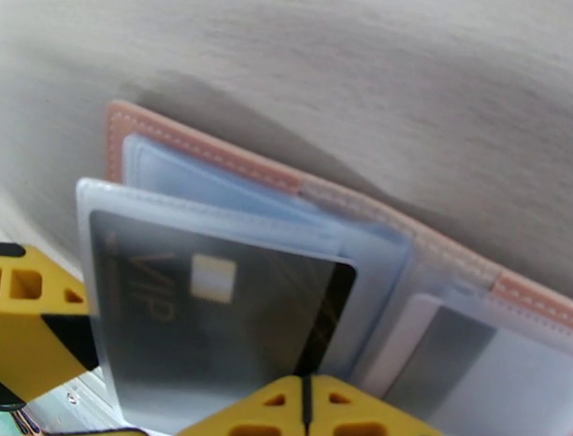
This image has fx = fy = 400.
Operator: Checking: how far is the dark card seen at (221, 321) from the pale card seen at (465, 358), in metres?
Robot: about 0.054 metres
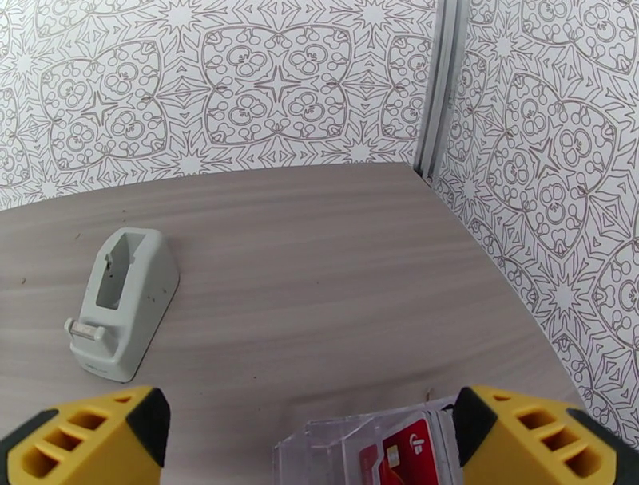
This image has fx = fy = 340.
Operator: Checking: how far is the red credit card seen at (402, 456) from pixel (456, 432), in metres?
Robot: about 0.046 metres
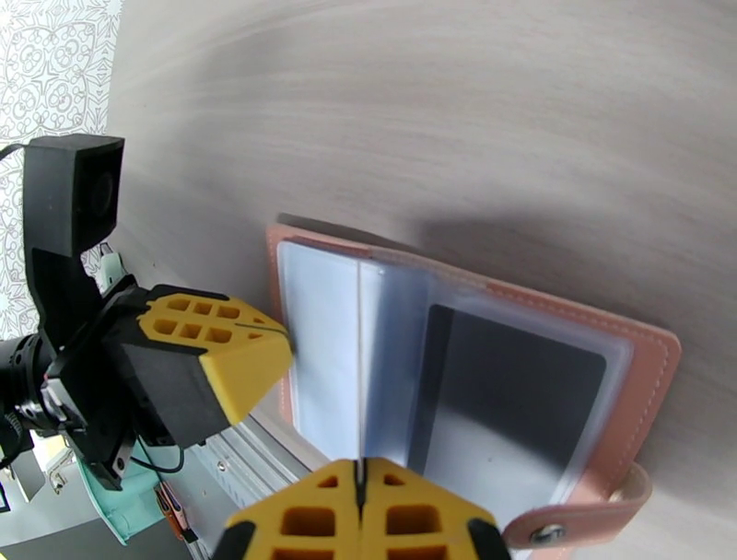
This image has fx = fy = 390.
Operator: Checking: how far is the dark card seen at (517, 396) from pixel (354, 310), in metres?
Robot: about 0.059 metres
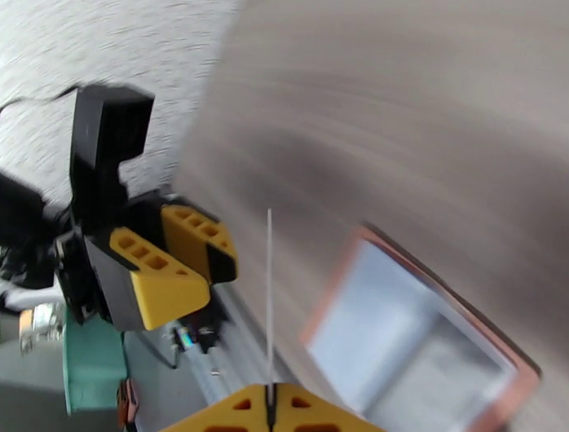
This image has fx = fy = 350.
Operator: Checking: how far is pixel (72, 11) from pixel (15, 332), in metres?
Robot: about 0.964 metres
